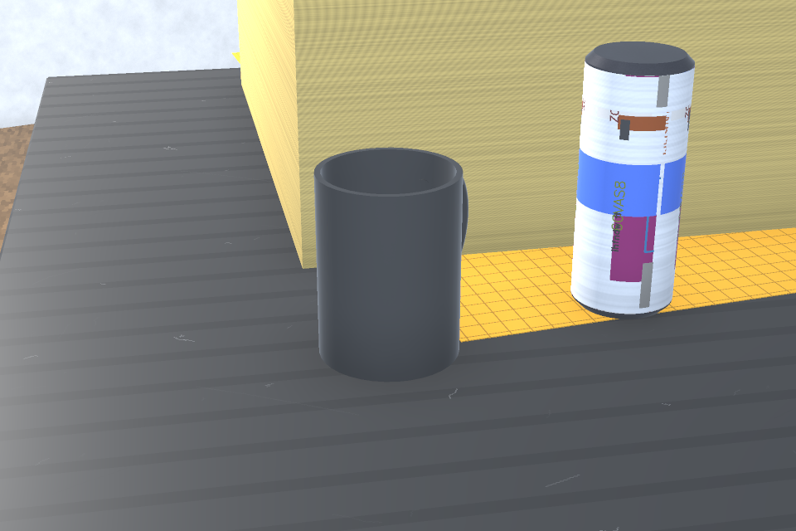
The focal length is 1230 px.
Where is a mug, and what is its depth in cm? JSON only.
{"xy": [389, 261], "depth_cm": 55.1}
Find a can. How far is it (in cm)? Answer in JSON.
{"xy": [630, 177], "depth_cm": 60.1}
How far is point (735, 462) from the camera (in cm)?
51.3
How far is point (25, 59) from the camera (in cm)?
309.1
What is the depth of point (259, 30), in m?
0.85
